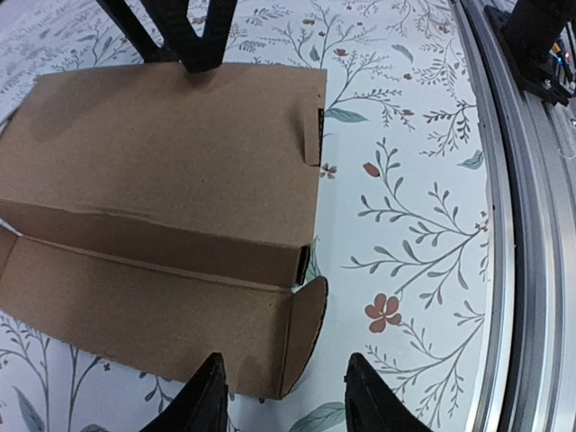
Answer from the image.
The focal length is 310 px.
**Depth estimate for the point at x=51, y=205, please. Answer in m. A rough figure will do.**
0.10

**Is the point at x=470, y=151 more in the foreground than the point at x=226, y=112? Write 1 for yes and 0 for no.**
0

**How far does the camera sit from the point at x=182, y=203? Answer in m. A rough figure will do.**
0.10

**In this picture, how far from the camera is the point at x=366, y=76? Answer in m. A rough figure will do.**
0.21

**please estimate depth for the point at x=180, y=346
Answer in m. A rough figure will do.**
0.12

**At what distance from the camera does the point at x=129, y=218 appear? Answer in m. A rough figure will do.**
0.10

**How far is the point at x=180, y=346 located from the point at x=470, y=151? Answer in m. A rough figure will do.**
0.21

